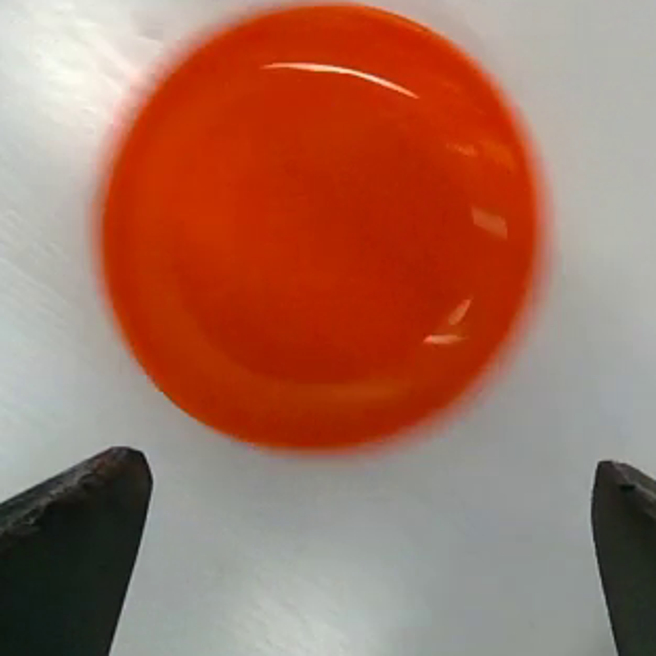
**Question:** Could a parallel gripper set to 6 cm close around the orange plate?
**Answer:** nope

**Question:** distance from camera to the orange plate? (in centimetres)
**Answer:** 28.8 cm.

